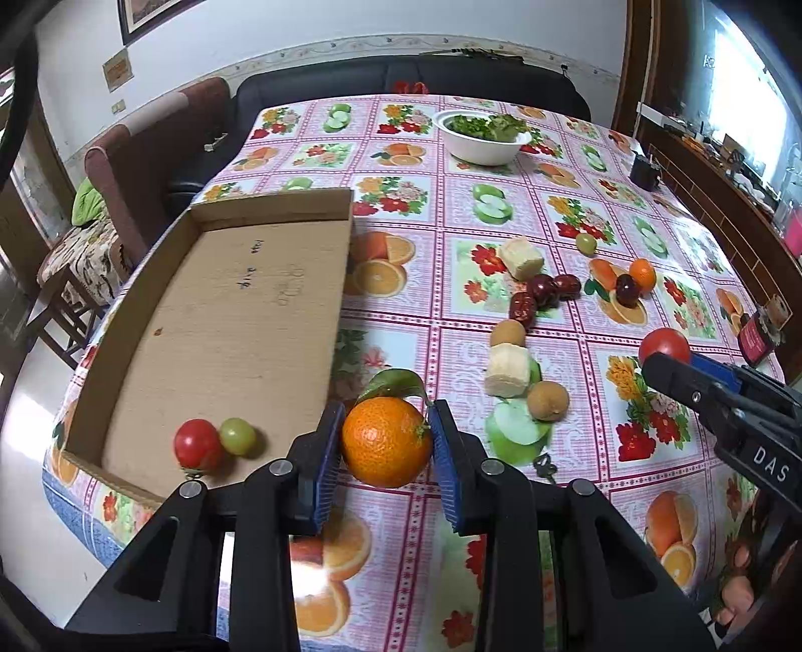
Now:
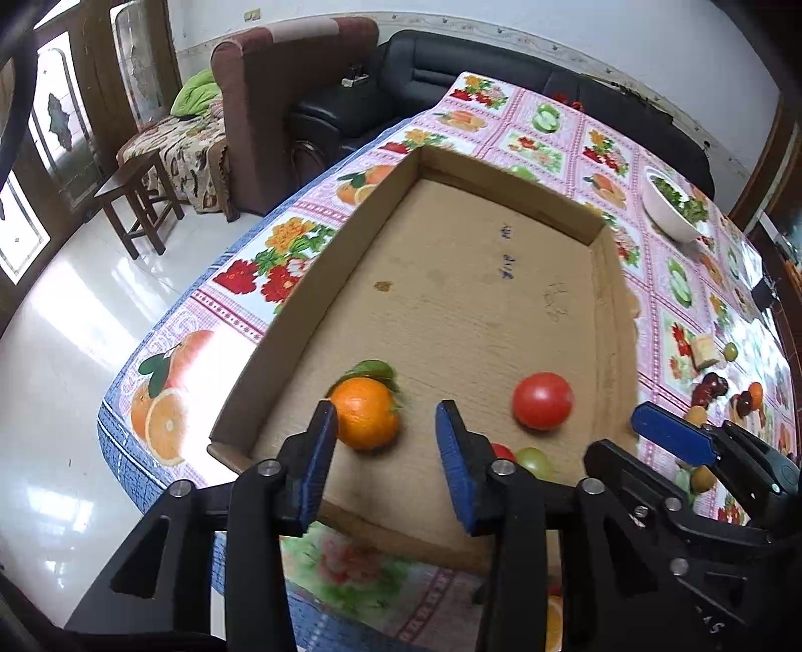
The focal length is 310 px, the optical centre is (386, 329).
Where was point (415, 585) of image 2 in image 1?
hidden
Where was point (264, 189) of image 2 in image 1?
hidden
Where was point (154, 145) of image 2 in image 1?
[64, 260]
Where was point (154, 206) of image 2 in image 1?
[81, 318]
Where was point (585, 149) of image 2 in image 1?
[380, 127]
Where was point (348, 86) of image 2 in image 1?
[210, 150]
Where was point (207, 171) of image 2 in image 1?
[114, 272]
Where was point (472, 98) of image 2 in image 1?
[269, 132]
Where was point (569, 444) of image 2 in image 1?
[290, 409]
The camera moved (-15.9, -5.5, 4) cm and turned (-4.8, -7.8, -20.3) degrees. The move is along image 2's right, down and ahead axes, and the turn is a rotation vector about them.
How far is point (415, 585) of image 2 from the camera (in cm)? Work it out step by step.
Match in image 1: hidden, so can't triangulate
Estimated depth ≈ 11.4 cm
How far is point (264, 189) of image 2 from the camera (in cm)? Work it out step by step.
Match in image 1: hidden, so can't triangulate
Estimated depth ≈ 124.2 cm
